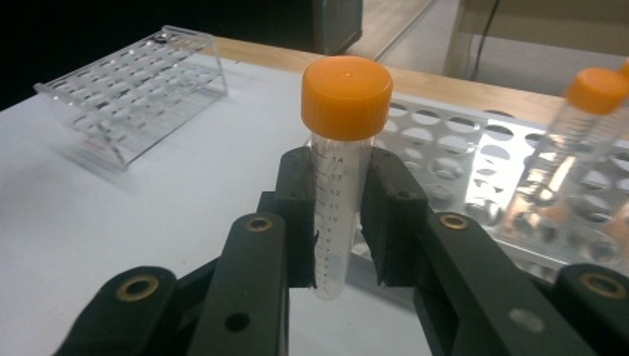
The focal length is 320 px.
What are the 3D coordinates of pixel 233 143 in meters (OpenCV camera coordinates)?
(-0.083, -0.036, 0.332)

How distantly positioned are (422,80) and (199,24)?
115.9cm

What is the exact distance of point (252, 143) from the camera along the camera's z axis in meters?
0.33

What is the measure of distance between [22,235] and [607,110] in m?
0.39

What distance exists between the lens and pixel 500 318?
0.05 meters

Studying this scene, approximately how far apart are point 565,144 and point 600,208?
0.115ft

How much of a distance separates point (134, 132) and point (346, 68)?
29.9 cm

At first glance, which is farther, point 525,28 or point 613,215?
point 525,28

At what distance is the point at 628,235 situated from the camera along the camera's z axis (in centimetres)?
14.7

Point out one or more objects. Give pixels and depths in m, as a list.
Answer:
- single tube (337, 195): 0.086 m

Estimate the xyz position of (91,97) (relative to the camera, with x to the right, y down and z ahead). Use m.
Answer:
(-0.192, -0.070, 0.276)

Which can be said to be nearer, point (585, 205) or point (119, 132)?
point (585, 205)

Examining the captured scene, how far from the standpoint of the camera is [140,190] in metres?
0.29

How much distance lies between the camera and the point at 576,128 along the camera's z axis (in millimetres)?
150

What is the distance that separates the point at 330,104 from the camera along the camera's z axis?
68 millimetres

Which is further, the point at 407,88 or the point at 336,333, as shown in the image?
the point at 407,88

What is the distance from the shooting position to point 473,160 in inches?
7.37

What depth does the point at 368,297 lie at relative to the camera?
0.21 metres
